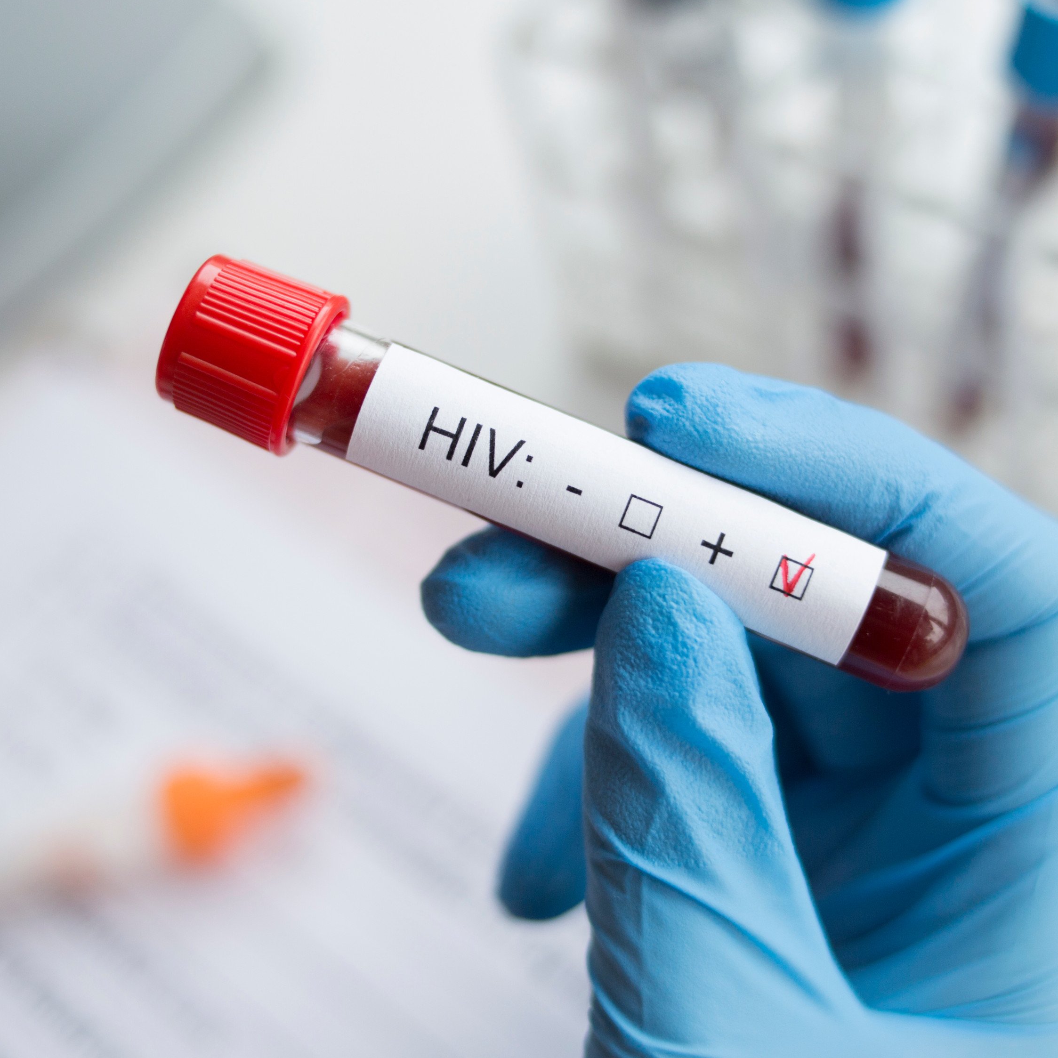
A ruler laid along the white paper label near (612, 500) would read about 6 centimetres.
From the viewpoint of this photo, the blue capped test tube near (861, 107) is 25 centimetres away.
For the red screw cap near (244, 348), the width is 2 centimetres.
